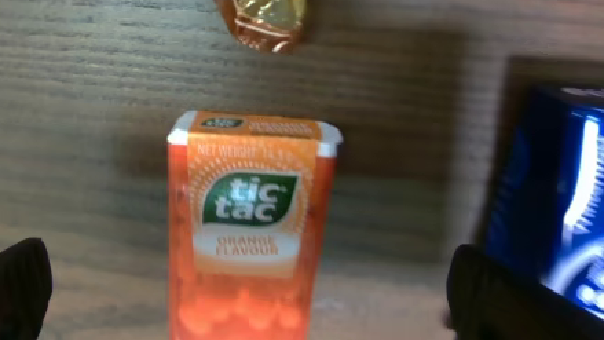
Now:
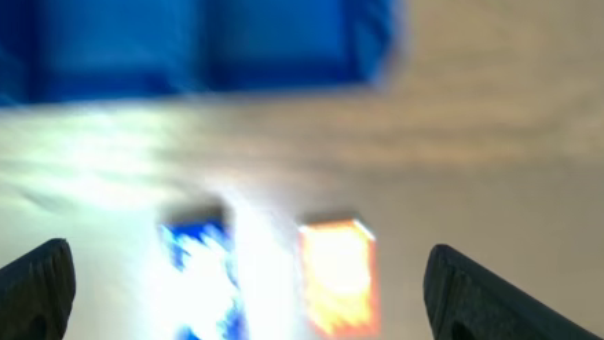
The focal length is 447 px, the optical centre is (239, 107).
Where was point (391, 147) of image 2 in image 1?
out of view
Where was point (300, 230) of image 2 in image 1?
out of view
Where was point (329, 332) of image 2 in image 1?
out of view
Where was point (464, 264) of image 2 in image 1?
on the gripper
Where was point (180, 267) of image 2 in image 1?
out of view
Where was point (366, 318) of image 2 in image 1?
out of view
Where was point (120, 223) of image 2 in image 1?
out of view
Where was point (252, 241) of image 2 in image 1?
out of view
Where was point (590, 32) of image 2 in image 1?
out of view
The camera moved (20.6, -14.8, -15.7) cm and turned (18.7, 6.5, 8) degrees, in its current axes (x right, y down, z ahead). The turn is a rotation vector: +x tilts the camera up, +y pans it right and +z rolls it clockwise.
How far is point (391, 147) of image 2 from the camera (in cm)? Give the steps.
Same point in image 1: out of view, so can't triangulate
Depth by eye: about 29.0 cm
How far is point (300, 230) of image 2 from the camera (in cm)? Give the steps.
Same point in image 1: out of view, so can't triangulate
Depth by eye: about 28.4 cm
